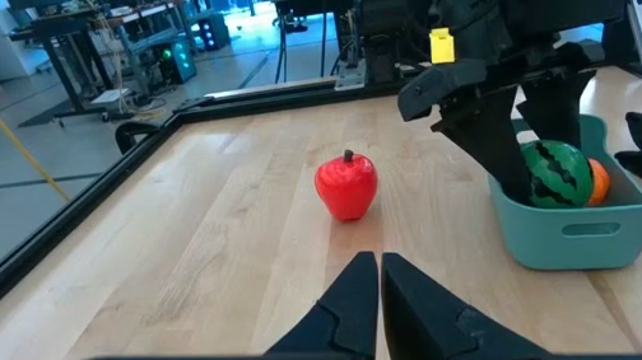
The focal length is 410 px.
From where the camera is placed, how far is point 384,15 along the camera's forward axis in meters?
0.625

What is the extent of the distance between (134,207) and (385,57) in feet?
1.432

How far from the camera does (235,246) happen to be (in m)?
0.387

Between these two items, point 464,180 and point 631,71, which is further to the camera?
point 631,71

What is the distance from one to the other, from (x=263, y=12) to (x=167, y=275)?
535.2 cm

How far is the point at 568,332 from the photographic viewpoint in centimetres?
23.1

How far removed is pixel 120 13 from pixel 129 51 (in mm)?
324

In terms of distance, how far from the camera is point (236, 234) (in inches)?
15.97

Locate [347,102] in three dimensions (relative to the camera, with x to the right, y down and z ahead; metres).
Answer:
(0.044, -0.128, 0.689)

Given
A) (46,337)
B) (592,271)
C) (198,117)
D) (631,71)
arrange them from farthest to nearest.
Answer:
(198,117), (631,71), (46,337), (592,271)

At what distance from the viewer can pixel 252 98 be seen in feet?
2.517

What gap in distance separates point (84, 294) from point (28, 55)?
6.489 metres

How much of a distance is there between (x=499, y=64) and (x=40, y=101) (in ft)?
18.482

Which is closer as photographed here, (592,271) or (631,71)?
(592,271)

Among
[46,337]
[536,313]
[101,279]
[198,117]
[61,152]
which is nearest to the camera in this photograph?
[536,313]

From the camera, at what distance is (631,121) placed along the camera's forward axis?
37.7cm

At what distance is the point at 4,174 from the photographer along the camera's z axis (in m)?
3.322

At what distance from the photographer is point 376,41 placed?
2.190 ft

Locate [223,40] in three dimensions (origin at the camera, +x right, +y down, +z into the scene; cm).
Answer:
(-116.0, -167.2, 509.8)

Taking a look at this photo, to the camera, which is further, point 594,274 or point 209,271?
point 209,271

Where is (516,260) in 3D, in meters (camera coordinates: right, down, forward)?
(0.139, 0.057, 0.284)

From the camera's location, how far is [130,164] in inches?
23.83

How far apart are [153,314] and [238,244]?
9.5cm
